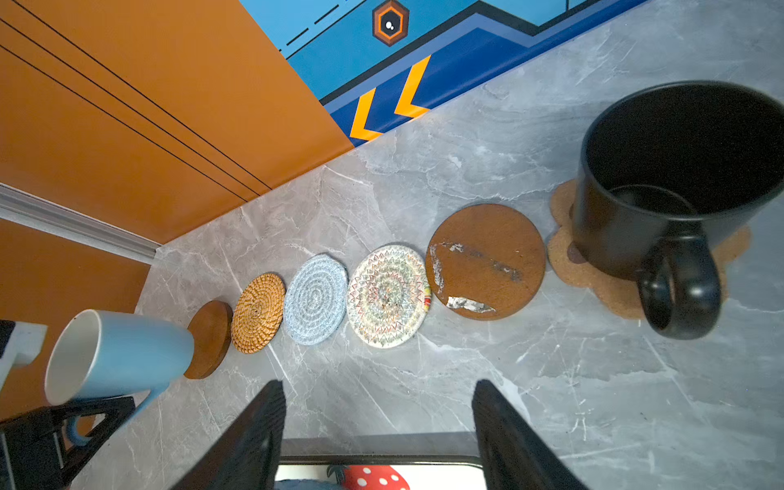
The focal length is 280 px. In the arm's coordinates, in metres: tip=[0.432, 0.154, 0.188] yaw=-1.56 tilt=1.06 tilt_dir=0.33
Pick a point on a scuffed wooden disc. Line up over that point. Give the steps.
Scuffed wooden disc: pixel (486, 260)
Spot straight below the gripper: (484, 397)
Offset right in the image ≈ 0.023 m
Offset up in the image ≈ 0.106 m
Image right, in the arm's axes = (cos(yaw), sin(yaw)) = (cos(-1.56), sin(-1.56)) = (0.011, -1.000)
Image up, in the arm's axes = (-sin(yaw), cos(yaw)) = (1.000, 0.011)
Move = offset right × image right + offset up × image up = 0.023 × (0.011, -1.000) + 0.106 × (1.000, 0.011) = (0.106, -0.022) m
Goal = tip + move = (0.432, 0.154) + (0.106, -0.022) = (0.538, 0.132) m
Distance to move = √(0.106² + (-0.022)²) = 0.108 m
Lined up before the move (within 0.02 m)? 0.108 ≥ 0.02, so no
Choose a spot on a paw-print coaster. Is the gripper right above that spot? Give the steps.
Paw-print coaster: pixel (594, 284)
Spot straight below the gripper: (484, 397)
Offset right in the image ≈ 0.099 m
Offset up in the image ≈ 0.072 m
Image right, in the arm's axes = (cos(yaw), sin(yaw)) = (cos(-1.56), sin(-1.56)) = (0.011, -1.000)
Image up, in the arm's axes = (-sin(yaw), cos(yaw)) = (1.000, 0.011)
Move = offset right × image right + offset up × image up = 0.099 × (0.011, -1.000) + 0.072 × (1.000, 0.011) = (0.073, -0.098) m
Goal = tip + move = (0.432, 0.154) + (0.073, -0.098) = (0.505, 0.056) m
Distance to move = √(0.073² + (-0.098)²) = 0.122 m
Lined up (within 0.02 m)? 0.122 ≥ 0.02, so no
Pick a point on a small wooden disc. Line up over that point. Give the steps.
Small wooden disc: pixel (209, 339)
Spot straight below the gripper: (484, 397)
Offset right in the image ≈ -0.387 m
Offset up in the image ≈ 0.076 m
Image right, in the arm's axes = (cos(yaw), sin(yaw)) = (cos(-1.56), sin(-1.56)) = (0.011, -1.000)
Image up, in the arm's axes = (-sin(yaw), cos(yaw)) = (1.000, 0.011)
Move = offset right × image right + offset up × image up = -0.387 × (0.011, -1.000) + 0.076 × (1.000, 0.011) = (0.072, 0.388) m
Goal = tip + move = (0.432, 0.154) + (0.072, 0.388) = (0.504, 0.542) m
Distance to move = √(0.072² + 0.388²) = 0.395 m
Lined up before the move (within 0.02 m)? 0.395 ≥ 0.02, so no
